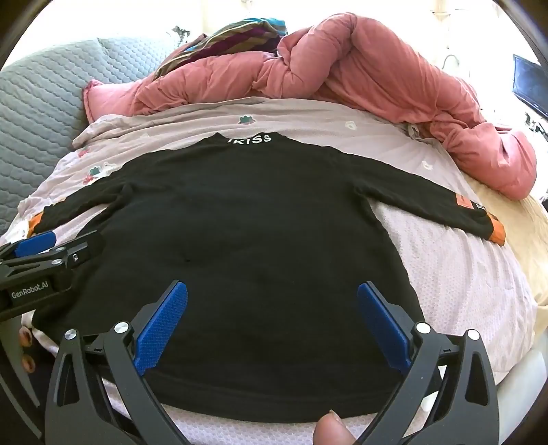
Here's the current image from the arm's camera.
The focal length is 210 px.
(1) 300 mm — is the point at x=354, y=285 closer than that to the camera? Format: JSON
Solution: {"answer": true}
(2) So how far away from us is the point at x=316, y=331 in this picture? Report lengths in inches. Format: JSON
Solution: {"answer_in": 6.0}
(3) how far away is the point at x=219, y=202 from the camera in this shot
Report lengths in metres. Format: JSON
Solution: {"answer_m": 0.279}
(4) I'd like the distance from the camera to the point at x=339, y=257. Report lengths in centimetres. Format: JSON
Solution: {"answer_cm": 21.1}
